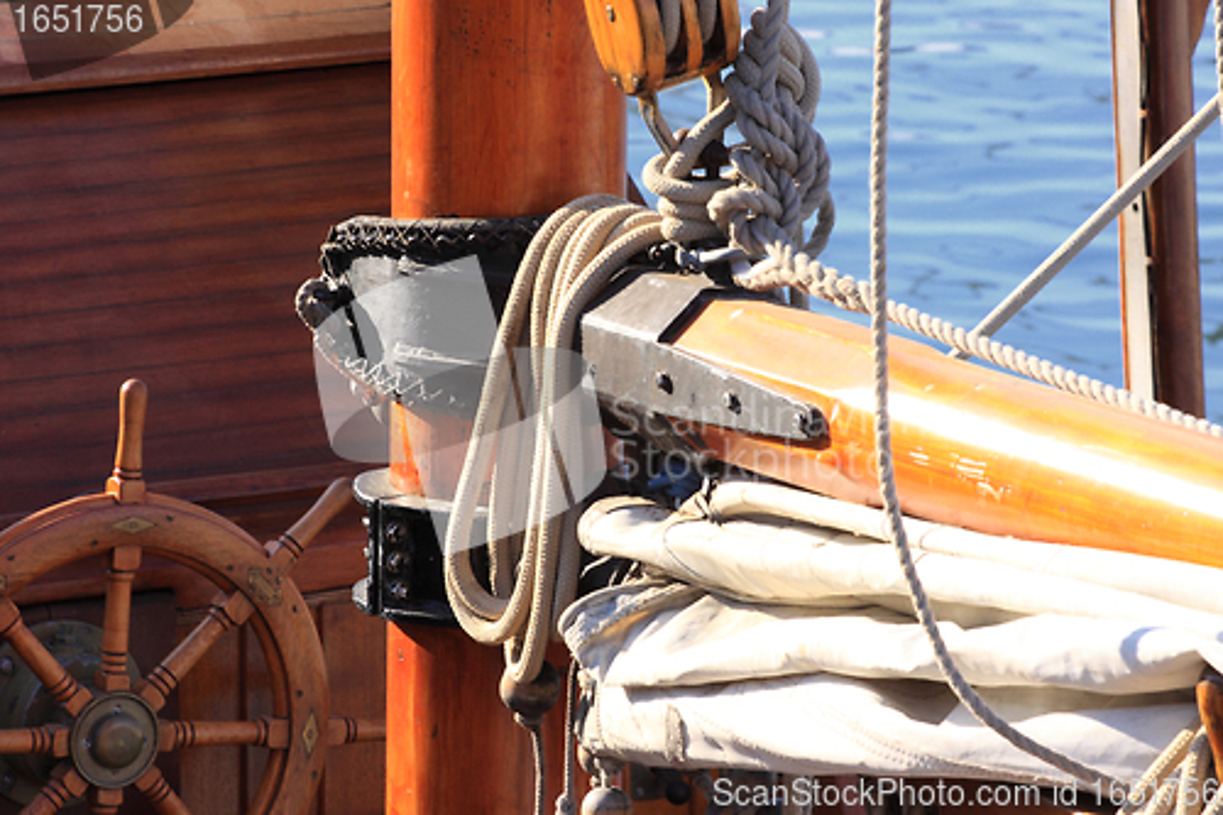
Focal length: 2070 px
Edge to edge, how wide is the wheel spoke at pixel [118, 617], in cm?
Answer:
Just about 3.5 centimeters.
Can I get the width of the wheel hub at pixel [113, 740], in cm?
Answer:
That'd be about 12.3 centimeters.
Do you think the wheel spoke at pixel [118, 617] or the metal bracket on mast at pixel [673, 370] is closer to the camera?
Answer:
It's the metal bracket on mast.
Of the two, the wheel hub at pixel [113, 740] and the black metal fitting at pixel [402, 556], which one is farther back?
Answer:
That's the wheel hub.
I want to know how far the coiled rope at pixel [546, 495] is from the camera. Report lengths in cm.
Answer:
Approximately 202.8 centimeters.
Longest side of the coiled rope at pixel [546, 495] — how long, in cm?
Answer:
Around 47.5 centimeters long.
